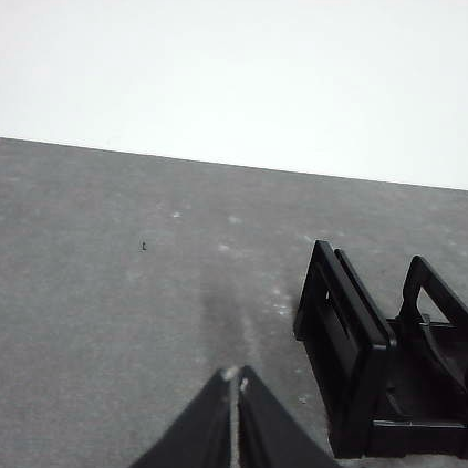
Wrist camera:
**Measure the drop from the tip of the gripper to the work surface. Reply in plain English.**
The tips are 0.134 m up.

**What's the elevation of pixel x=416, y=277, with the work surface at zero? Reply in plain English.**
It's 0.063 m up.

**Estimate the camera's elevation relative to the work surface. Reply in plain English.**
The camera is at 0.217 m.

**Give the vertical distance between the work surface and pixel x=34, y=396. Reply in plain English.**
Its height is 0.000 m.

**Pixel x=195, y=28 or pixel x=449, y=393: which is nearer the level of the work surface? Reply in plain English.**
Pixel x=449, y=393 is lower.

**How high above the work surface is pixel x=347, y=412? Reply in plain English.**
Its height is 0.029 m.

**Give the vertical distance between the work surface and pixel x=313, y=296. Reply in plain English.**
It's 0.042 m up.

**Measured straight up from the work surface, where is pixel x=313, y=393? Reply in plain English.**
Its height is 0.000 m.

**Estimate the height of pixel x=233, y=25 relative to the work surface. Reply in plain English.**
Its height is 0.181 m.

